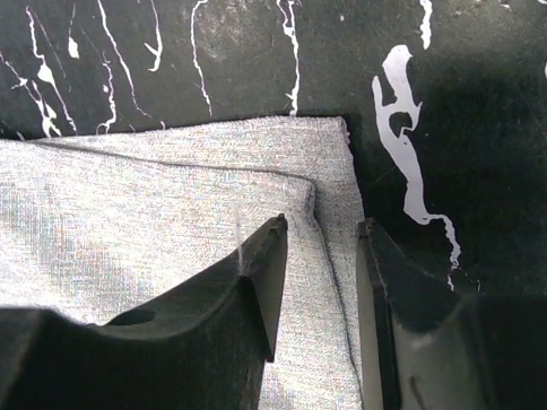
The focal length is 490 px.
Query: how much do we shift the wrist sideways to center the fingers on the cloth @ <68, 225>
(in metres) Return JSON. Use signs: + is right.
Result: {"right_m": -0.109}
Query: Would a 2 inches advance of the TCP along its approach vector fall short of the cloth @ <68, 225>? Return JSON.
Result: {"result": false}
